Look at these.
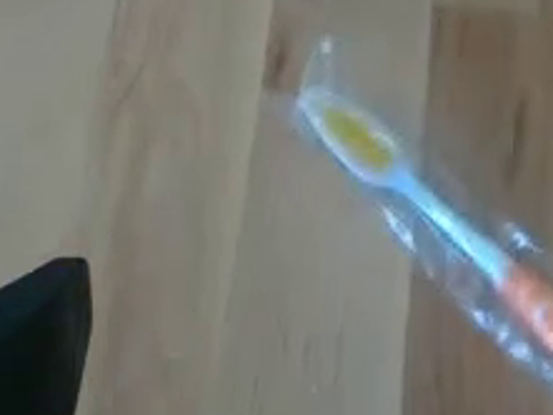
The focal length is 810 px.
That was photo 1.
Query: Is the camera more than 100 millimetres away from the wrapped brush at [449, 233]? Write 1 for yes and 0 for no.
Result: 1
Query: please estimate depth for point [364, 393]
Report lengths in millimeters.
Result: 193 millimetres.
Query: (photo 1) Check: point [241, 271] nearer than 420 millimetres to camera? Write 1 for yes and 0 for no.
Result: 1
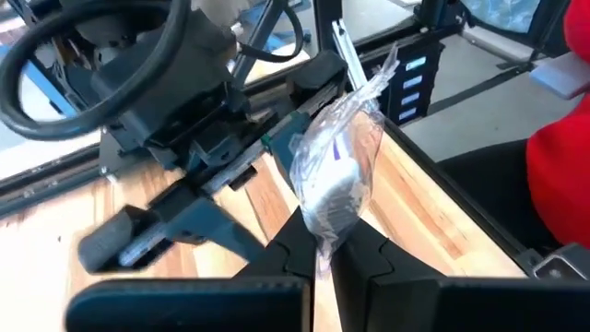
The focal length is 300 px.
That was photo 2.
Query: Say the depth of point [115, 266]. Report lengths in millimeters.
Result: 160 millimetres.
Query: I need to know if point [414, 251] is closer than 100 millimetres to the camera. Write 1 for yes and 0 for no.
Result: 0
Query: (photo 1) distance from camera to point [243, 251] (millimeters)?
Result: 204 millimetres.
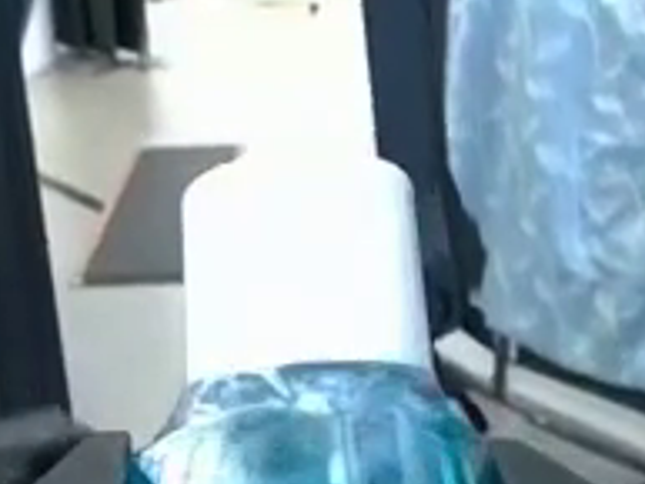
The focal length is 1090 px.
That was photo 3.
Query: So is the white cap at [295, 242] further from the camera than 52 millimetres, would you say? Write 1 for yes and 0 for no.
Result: 1
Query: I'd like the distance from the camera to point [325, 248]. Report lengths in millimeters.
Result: 101 millimetres.
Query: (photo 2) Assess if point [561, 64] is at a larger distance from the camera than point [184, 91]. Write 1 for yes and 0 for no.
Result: 1
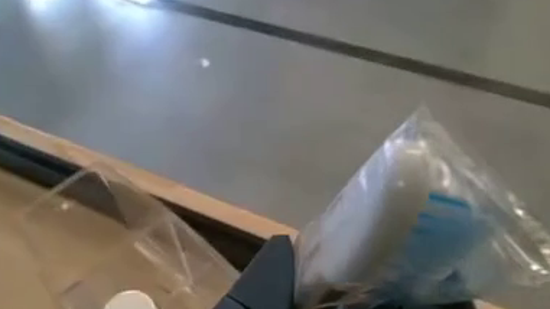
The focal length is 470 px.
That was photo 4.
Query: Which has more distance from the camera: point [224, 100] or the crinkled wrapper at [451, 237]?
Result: Point [224, 100].
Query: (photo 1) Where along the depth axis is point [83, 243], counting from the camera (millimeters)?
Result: 205 millimetres.
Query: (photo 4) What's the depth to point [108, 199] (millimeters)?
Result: 330 millimetres.
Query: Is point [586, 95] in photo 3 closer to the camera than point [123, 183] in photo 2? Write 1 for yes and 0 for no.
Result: 0
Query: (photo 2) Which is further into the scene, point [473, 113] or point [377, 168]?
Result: Point [473, 113].
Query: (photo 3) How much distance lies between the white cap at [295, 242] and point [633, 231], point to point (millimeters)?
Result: 2279 millimetres.
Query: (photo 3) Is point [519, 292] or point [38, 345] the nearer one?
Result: Point [38, 345].
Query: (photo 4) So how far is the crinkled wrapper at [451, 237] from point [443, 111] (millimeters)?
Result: 1562 millimetres.
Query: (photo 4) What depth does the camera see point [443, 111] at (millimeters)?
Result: 1541 millimetres.
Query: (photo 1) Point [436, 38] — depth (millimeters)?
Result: 220 millimetres.
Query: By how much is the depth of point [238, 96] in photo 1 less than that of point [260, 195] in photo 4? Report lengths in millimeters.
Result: 1128 millimetres.
